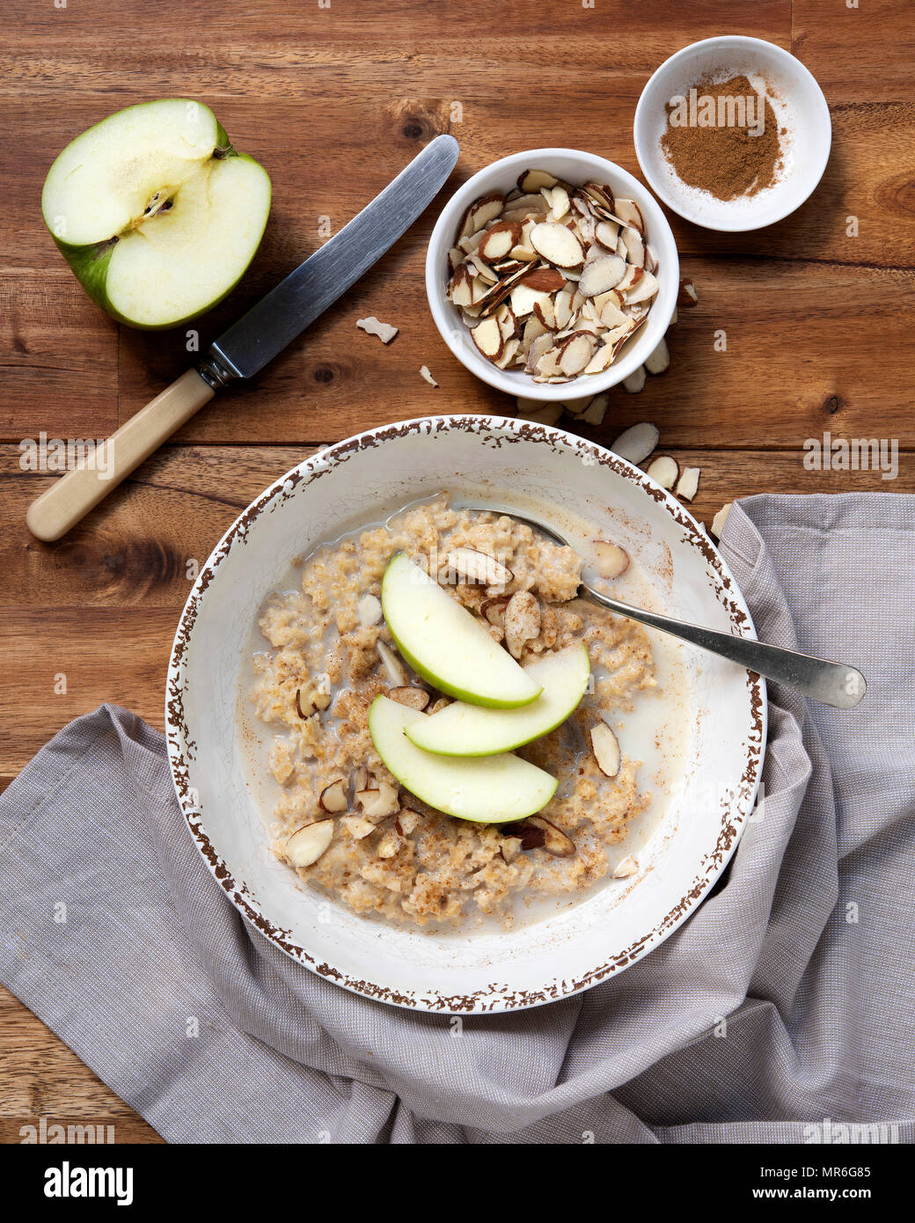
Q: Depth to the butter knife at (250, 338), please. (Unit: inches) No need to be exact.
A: Somewhere near 19 inches.
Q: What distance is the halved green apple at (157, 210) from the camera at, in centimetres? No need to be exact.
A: Depth: 46 centimetres.
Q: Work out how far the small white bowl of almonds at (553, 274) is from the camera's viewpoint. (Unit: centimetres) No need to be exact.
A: The camera is 47 centimetres from the small white bowl of almonds at (553, 274).
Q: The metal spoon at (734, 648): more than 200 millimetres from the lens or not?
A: yep
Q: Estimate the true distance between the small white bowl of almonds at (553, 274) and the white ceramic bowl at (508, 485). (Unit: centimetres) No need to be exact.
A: Roughly 7 centimetres in a straight line.
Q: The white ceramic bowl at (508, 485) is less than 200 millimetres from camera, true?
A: nope
